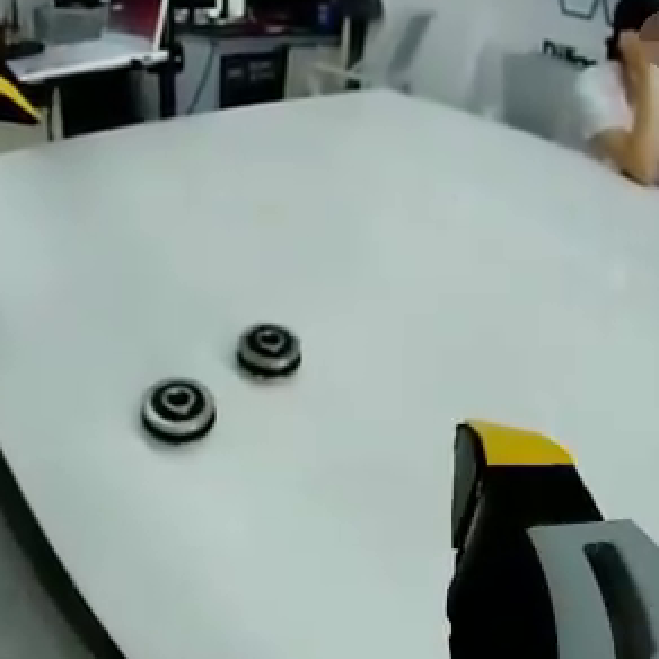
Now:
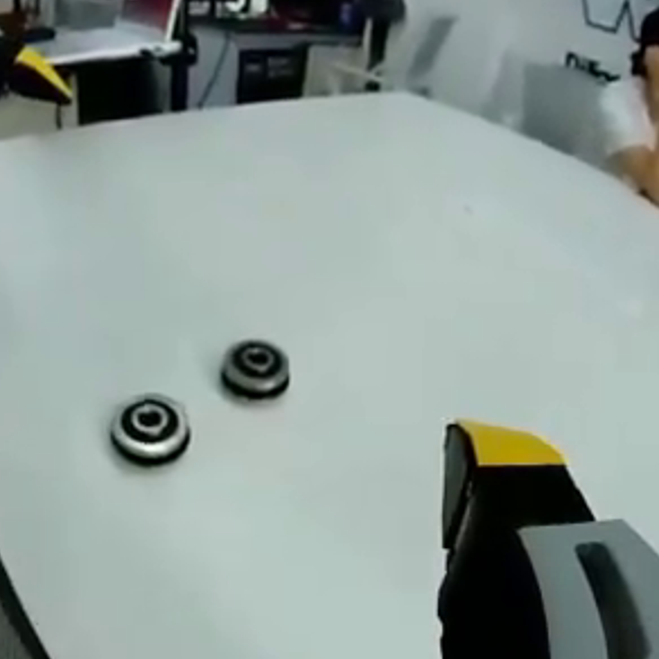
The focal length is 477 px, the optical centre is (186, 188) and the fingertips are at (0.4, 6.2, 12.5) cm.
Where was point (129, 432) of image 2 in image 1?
[160, 411]
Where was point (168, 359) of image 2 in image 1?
[186, 345]
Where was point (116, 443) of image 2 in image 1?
[147, 423]
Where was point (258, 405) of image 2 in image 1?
[273, 383]
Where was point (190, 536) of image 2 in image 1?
[223, 505]
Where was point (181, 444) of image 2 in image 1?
[207, 422]
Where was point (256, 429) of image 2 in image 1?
[273, 408]
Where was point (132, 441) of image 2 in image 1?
[162, 420]
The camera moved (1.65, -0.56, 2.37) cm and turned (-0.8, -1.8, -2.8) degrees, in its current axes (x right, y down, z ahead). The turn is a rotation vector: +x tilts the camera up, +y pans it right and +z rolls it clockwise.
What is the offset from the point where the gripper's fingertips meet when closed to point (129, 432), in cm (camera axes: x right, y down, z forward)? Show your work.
Match in image 1: (160, 411)
Lens distortion: too large to triangulate
Estimated depth ≈ 22.5 cm
Right of the camera ≈ -2.9 cm
Down from the camera ≈ 12.7 cm
From the fingertips = (right, down, depth) − fingertips = (-2.9, 12.7, 22.5) − (0.4, 6.2, 12.5) = (-3.3, 6.5, 10.0) cm
If I closed now, would that point be between the fingertips? no
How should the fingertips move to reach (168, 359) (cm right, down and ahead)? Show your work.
Match in image 1: (186, 345)
Lens distortion: small
Corrected for the turn = (186, 345) rotated by (0.8, 1.8, 2.8) degrees = (193, 338)
Parallax in x = 193 − 168 = 25 px
Pixels from centre = 193 − 186 = 7 px
Depth = (focal length × move right − pixels from centre × move ahead) ÷ parallax = (477 × 1.65 − 7 × 2.37) ÷ 25 = (787.05 − 16.59) ÷ 25 = 770.46 ÷ 25 = 30.8 cm
Right of the camera ≈ -1.2 cm
Down from the camera ≈ 11.6 cm
From the fingertips = (right, down, depth) − fingertips = (-1.2, 11.6, 30.8) − (0.4, 6.2, 12.5) = (-1.6, 5.4, 18.3) cm
If I closed now, would that point be between the fingertips? no
